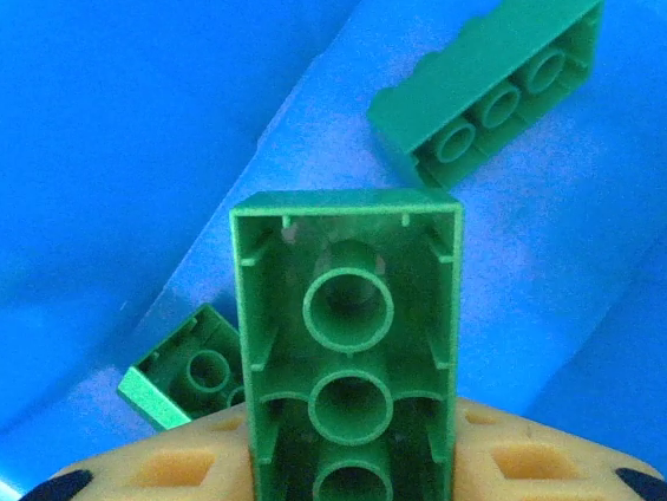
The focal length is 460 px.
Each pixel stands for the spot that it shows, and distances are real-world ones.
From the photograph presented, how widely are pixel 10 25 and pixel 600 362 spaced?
169 mm

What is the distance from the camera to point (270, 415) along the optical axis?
7.5cm

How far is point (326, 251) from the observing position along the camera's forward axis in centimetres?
7.5

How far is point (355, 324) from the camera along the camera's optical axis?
0.073 m

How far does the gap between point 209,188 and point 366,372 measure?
0.327ft

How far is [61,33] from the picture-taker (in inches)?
3.07

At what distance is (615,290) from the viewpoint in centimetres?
15.3

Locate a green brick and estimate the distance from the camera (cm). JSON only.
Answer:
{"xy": [347, 305], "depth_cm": 7.8}

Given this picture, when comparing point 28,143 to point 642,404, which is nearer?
point 28,143

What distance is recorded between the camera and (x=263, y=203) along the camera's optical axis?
0.068 meters

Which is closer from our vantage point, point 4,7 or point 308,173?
point 4,7

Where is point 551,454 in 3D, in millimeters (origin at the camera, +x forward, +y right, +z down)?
(69, 33, 31)

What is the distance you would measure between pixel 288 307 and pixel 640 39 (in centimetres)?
14.9

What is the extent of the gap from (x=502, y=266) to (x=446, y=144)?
0.156ft

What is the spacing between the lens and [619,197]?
0.150m

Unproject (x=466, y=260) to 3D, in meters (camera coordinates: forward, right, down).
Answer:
(0.154, 0.045, 0.003)

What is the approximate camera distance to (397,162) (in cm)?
14.4

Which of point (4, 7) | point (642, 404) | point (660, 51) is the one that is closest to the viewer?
point (4, 7)
